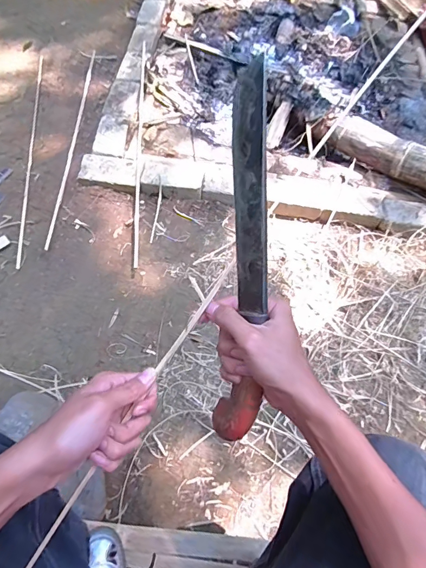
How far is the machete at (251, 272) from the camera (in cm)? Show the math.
Edges: (261, 55), (236, 441)
True span ≈ 35.1 cm
Span in pixels = √((261 − 236)² + (441 − 55)²) = 387 px
Focal length ≈ 390 px
Distance = focal length × true span ÷ span in pixels = 390 × 35.1 ÷ 387 = 35.4 cm
